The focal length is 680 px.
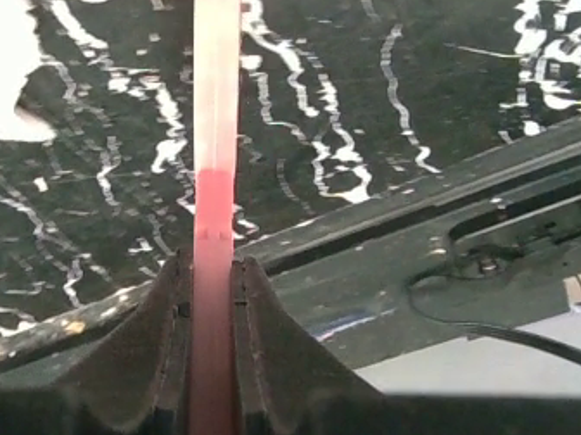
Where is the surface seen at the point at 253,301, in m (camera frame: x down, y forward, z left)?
(0.014, 0.115, 0.006)

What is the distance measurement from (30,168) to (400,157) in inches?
6.67

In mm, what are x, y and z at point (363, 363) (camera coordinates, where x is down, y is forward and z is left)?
(96, 459, -47)

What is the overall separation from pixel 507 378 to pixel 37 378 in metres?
0.33

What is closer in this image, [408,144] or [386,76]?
[386,76]

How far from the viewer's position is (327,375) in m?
0.09

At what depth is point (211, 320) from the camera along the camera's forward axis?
0.11 metres

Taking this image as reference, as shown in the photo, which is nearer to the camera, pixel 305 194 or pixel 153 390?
pixel 153 390

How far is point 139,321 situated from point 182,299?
1.3cm

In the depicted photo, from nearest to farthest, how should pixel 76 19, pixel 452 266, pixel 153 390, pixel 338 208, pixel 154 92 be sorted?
pixel 153 390 → pixel 76 19 → pixel 154 92 → pixel 338 208 → pixel 452 266

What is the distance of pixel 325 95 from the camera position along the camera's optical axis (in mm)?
287

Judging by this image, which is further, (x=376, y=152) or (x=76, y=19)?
(x=376, y=152)

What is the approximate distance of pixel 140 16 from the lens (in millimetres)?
246

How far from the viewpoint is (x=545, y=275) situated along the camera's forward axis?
40.5 centimetres

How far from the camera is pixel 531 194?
355 millimetres

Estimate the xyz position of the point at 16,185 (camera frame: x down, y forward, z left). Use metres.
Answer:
(-0.015, 0.301, 0.126)

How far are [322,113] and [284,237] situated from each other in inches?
3.29

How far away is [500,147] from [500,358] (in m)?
0.20

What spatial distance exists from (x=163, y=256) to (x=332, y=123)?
0.12m

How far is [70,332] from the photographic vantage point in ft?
1.30

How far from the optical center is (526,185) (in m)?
0.35

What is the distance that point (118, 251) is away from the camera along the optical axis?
0.34m

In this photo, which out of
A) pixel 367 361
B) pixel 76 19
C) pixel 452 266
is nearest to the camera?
pixel 76 19
